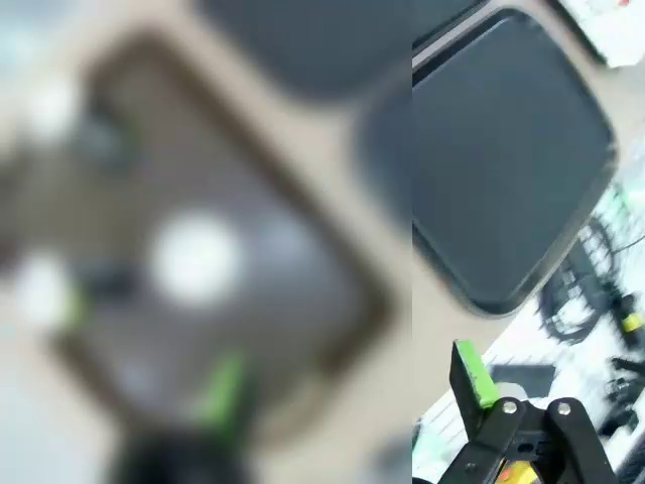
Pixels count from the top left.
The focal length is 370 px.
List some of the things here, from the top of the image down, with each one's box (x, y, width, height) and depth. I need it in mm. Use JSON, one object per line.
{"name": "black tray", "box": [198, 0, 212, 100], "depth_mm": 332}
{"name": "black tray", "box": [411, 9, 205, 306], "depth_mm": 359}
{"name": "white round object", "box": [26, 76, 59, 72], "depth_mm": 294}
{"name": "white round object", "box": [149, 211, 94, 99], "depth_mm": 318}
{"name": "black cable", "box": [539, 217, 80, 129], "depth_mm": 529}
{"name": "white round object", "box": [13, 252, 62, 81], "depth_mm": 295}
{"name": "yellow object", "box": [623, 314, 20, 18], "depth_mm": 539}

